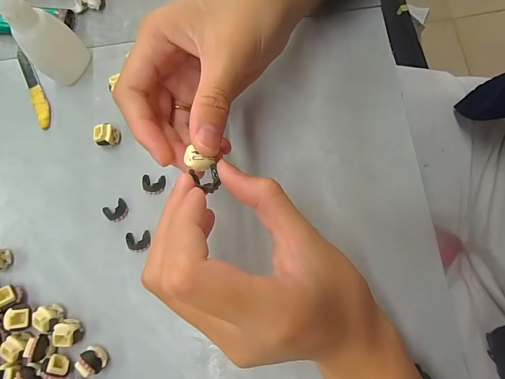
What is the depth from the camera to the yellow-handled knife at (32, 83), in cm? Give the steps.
Edge pixels: (20, 48), (47, 129)
Physical span across the view ≈ 6.7 cm
Span in the image = √((47 − 20)² + (129 − 48)²) = 85 px
Focal length ≈ 320 px
Depth = focal length × physical span ÷ span in the image = 320 × 6.7 ÷ 85 = 25.2 cm
